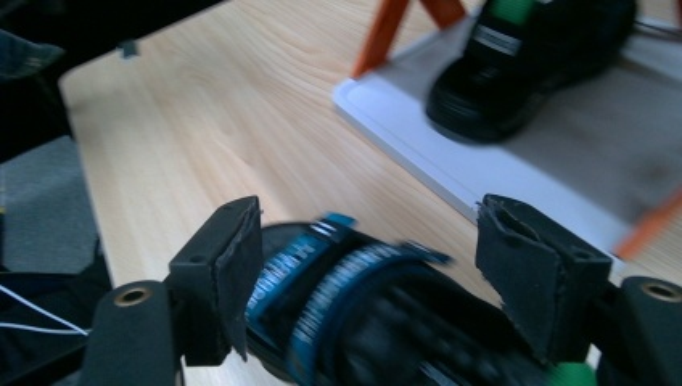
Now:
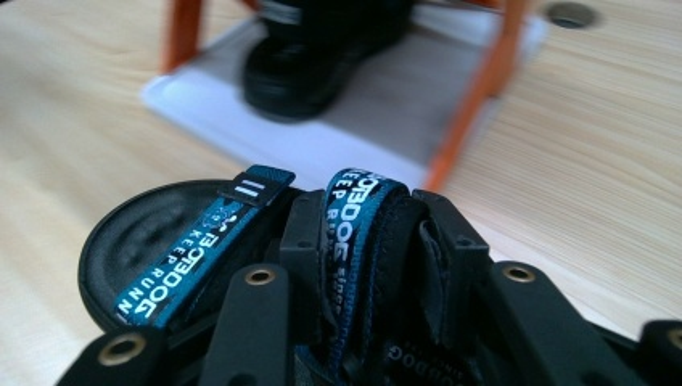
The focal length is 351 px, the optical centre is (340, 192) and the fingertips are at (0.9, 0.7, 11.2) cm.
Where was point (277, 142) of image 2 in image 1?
[456, 161]
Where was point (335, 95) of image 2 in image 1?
[523, 124]
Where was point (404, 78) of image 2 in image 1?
[603, 116]
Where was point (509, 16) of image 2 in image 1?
out of view
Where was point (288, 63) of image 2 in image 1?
[479, 86]
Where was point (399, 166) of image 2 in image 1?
[591, 214]
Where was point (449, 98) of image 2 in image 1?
[660, 149]
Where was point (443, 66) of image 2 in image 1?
[654, 110]
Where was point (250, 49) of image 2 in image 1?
[443, 67]
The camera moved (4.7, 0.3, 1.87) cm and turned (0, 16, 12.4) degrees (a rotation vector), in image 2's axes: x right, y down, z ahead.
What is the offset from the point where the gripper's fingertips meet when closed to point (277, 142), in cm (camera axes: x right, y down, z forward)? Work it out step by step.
Same point in image 1: (456, 161)
Lens distortion: small
Corrected for the turn = (456, 161) rotated by (0, -16, -12.4) degrees = (346, 150)
Parallax in x = 346 - 277 = 69 px
Pixels from centre = 346 - 340 = 6 px
Depth = (focal length · move right - pixels from centre · move ahead) / parallax = (351 · 4.7 - 6 · 1.87) / 69 = (1649.7 - 11.22) / 69 = 1638.48 / 69 = 23.7 cm
Right of the camera = (x - centre x) · depth / focal length = (277 - 340) · 23.7 / 351 = -4.3 cm
Down from the camera = (y - centre y) · depth / focal length = (142 - 192) · 23.7 / 351 = -3.4 cm
Offset = (right, down, depth) - fingertips = (-4.3, -3.4, 23.7) - (0.9, 0.7, 11.2) = (-5.2, -4.1, 12.5) cm
If I closed now, would that point be between the fingertips? no
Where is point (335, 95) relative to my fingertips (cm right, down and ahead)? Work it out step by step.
Same point in image 1: (523, 124)
Lens distortion: small
Corrected for the turn = (523, 124) rotated by (0, -16, -12.4) degrees = (396, 106)
Parallax in x = 396 - 335 = 61 px
Pixels from centre = 396 - 340 = 56 px
Depth = (focal length · move right - pixels from centre · move ahead) / parallax = (351 · 4.7 - 56 · 1.87) / 61 = (1649.7 - 104.72) / 61 = 1544.98 / 61 = 25.3 cm
Right of the camera = (x - centre x) · depth / focal length = (335 - 340) · 25.3 / 351 = -0.4 cm
Down from the camera = (y - centre y) · depth / focal length = (95 - 192) · 25.3 / 351 = -7.0 cm
Offset = (right, down, depth) - fingertips = (-0.4, -7.0, 25.3) - (0.9, 0.7, 11.2) = (-1.3, -7.7, 14.1) cm
If I closed now, would that point be between the fingertips? no
